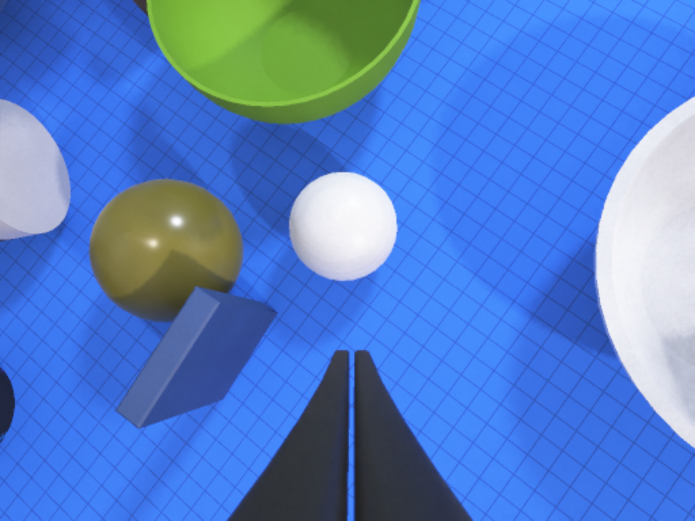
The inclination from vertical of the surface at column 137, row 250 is 79°.
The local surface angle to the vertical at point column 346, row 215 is 79°.
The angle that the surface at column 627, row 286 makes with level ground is 49°.
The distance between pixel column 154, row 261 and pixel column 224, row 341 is 3.6 cm.
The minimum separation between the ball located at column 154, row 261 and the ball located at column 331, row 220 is 2.0 cm.
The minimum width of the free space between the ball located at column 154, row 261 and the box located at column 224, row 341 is 0.6 cm.
